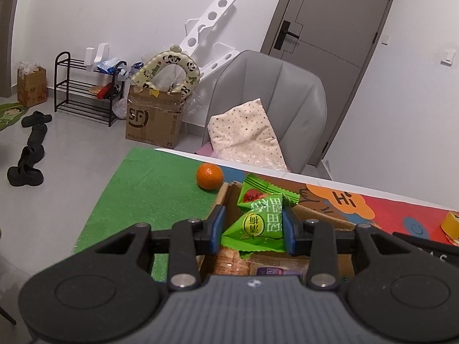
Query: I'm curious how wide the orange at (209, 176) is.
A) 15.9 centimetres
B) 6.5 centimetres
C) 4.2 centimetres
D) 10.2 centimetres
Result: C
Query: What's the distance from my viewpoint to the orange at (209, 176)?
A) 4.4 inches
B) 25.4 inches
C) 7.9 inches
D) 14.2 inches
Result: D
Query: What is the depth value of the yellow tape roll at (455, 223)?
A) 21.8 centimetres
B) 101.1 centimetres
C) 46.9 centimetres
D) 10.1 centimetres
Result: C
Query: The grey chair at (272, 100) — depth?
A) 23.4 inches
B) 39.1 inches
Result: B
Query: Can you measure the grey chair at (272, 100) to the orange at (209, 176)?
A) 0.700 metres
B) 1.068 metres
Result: A
